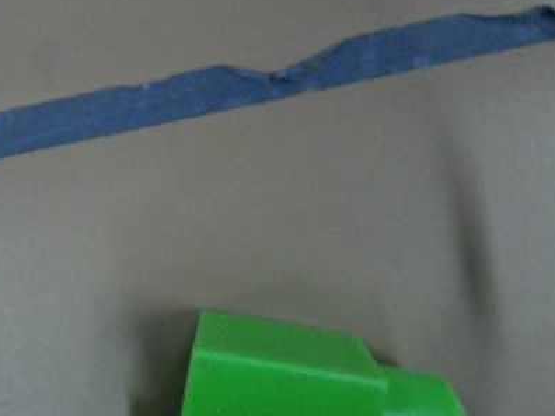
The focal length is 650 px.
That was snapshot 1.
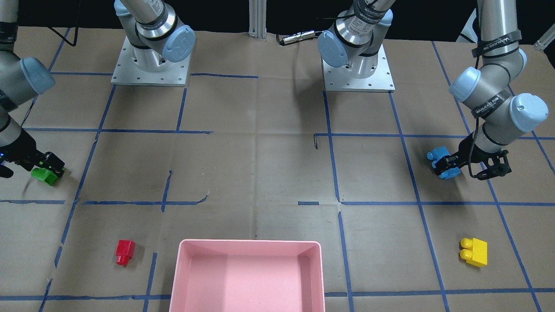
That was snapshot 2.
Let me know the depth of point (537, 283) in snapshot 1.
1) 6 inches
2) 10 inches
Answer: 1) 6 inches
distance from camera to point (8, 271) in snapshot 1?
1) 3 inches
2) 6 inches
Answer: 2) 6 inches
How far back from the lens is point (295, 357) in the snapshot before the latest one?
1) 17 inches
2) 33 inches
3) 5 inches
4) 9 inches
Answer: 3) 5 inches
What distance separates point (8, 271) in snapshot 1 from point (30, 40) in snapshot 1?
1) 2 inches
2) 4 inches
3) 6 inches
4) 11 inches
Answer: 1) 2 inches
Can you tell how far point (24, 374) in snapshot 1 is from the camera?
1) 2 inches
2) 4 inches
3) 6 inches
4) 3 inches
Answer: 3) 6 inches
